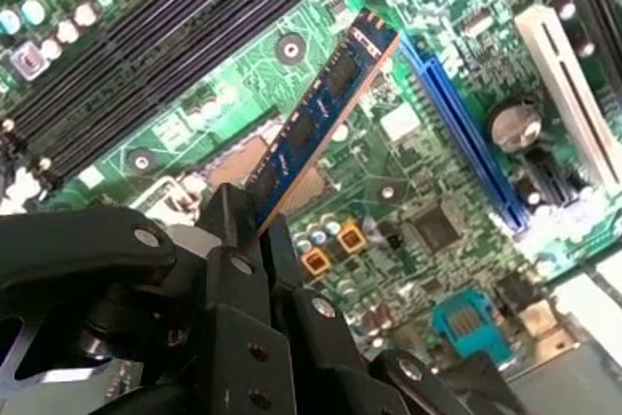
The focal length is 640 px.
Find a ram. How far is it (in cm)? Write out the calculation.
Pixel: (324, 103)
Opposite edges: (255, 204), (381, 24)
Size in pixels = √((381 - 255)² + (204 - 24)²) = 220 px
Real size ≈ 4.9 cm
Distance = focal length × real size / size in pixels = 640 × 4.9 / 220 = 14.3 cm
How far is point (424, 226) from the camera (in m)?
0.28
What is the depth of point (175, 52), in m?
0.24
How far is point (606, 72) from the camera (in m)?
0.24
